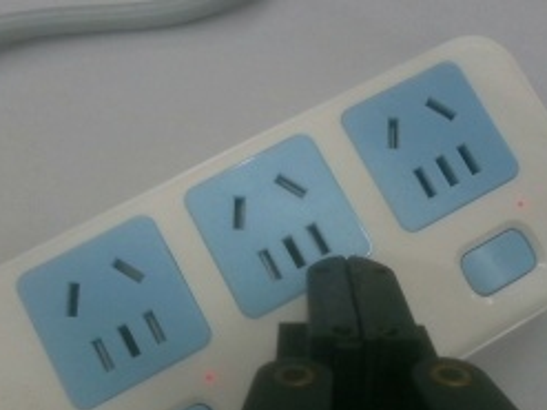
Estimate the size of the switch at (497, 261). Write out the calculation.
Real size ~ 1.8 cm
Endpoints: (468, 278), (530, 244)
Size in pixels = sqrt((530 - 468)**2 + (278 - 244)**2) = 71 px
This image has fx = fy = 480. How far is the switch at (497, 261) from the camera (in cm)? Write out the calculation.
Depth = focal length * real size / size in pixels = 480 * 1.8 / 71 = 12.2 cm
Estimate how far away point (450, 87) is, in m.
0.121
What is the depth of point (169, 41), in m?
0.152
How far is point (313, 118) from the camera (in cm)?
11.8
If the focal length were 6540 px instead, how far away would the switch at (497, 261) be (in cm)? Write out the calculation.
Depth = focal length * real size / size in pixels = 6540 * 1.8 / 71 = 165.8 cm
